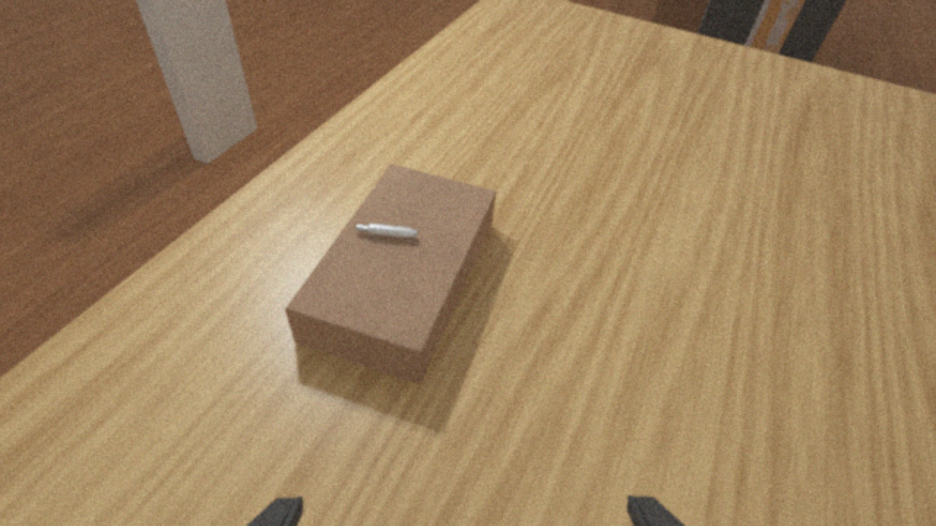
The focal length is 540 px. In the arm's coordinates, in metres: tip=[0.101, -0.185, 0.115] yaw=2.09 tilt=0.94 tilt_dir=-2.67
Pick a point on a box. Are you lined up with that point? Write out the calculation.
Box: pixel (395, 279)
Where the gripper would land if lowered straight down: below the image
Error right in the image ~ -0.041 m
Error up in the image ~ 0.214 m
Image right, in the arm's axes = (cos(yaw), sin(yaw)) = (cos(2.09), sin(2.09)) = (-0.496, 0.868)
Image up, in the arm's axes = (-sin(yaw), cos(yaw)) = (-0.868, -0.496)
Move = error right * image right + error up * image up = -0.041 * (-0.496, 0.868) + 0.214 * (-0.868, -0.496) = (-0.165, -0.142) m
Goal = tip + move = (0.101, -0.185) + (-0.165, -0.142) = (-0.064, -0.327) m
Length of the move = sqrt((-0.165)**2 + (-0.142)**2) = 0.218 m
Lined up (within 0.02 m)? 0.218 >= 0.02, so no
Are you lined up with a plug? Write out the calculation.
Plug: pixel (388, 231)
Where the gripper would land if lowered straight down: below the image
Error right in the image ~ -0.051 m
Error up in the image ~ 0.256 m
Image right, in the arm's axes = (cos(yaw), sin(yaw)) = (cos(2.09), sin(2.09)) = (-0.496, 0.868)
Image up, in the arm's axes = (-sin(yaw), cos(yaw)) = (-0.868, -0.496)
Move = error right * image right + error up * image up = -0.051 * (-0.496, 0.868) + 0.256 * (-0.868, -0.496) = (-0.197, -0.171) m
Goal = tip + move = (0.101, -0.185) + (-0.197, -0.171) = (-0.096, -0.356) m
Length of the move = sqrt((-0.197)**2 + (-0.171)**2) = 0.261 m
Lined up (within 0.02 m)? 0.261 >= 0.02, so no
